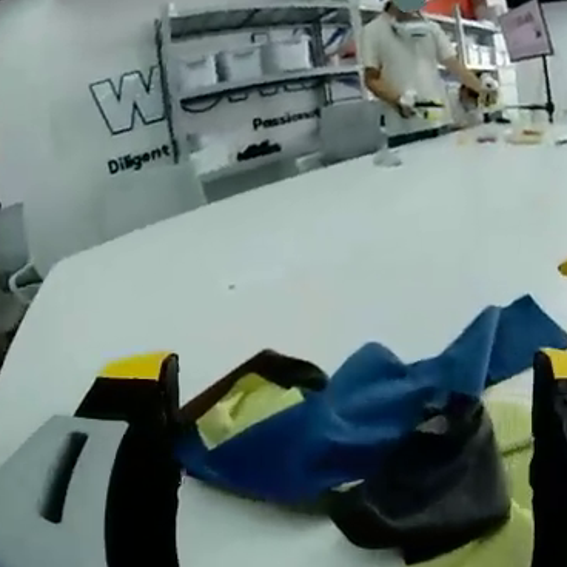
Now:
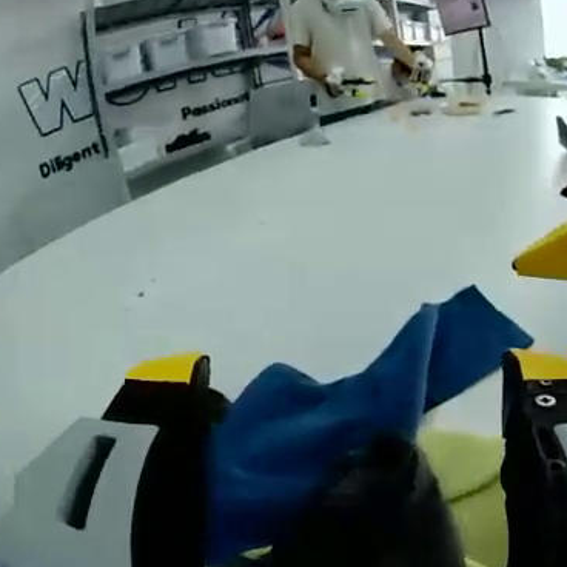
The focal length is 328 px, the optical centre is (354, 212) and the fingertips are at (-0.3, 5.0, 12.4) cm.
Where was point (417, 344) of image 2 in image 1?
[481, 337]
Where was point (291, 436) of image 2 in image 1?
[386, 395]
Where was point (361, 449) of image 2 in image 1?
[440, 403]
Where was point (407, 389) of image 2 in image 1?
[474, 368]
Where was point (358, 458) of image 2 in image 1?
[439, 408]
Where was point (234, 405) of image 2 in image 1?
[337, 373]
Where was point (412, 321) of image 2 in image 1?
[478, 318]
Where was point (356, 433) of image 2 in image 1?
[435, 394]
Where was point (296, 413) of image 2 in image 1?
[389, 379]
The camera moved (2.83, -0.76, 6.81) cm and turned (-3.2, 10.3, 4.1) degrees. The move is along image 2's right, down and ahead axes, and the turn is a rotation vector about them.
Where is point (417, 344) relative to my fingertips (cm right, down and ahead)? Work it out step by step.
Match in image 1: (481, 337)
Lens distortion: too large to triangulate
Depth ≈ 21.6 cm
Right of the camera ≈ 4.5 cm
Down from the camera ≈ 9.4 cm
Offset = (right, down, depth) − fingertips = (4.5, 9.4, 21.6) − (-0.3, 5.0, 12.4) = (4.8, 4.4, 9.2) cm
Between the fingers? no
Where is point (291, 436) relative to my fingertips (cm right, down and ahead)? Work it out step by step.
Match in image 1: (386, 395)
Lens distortion: too large to triangulate
Depth ≈ 15.8 cm
Right of the camera ≈ -3.7 cm
Down from the camera ≈ 13.3 cm
Offset = (right, down, depth) − fingertips = (-3.7, 13.3, 15.8) − (-0.3, 5.0, 12.4) = (-3.4, 8.3, 3.4) cm
Between the fingers? no
